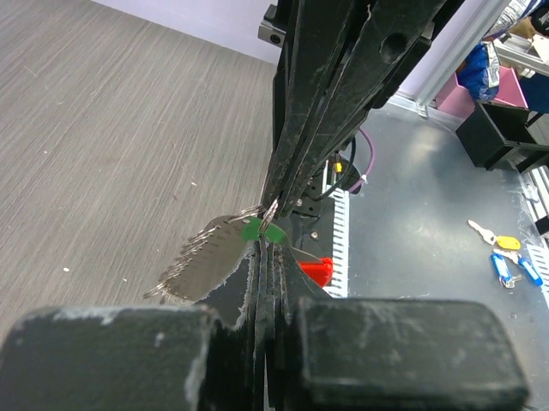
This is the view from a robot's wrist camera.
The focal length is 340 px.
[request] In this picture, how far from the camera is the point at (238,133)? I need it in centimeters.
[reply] 54.6
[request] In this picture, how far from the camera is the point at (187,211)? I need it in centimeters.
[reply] 44.1
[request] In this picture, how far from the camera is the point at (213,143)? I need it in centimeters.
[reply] 51.9
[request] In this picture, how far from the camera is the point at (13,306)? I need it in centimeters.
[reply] 32.9
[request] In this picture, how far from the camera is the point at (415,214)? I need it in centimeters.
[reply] 54.8
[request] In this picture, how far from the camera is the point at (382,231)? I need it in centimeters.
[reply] 50.9
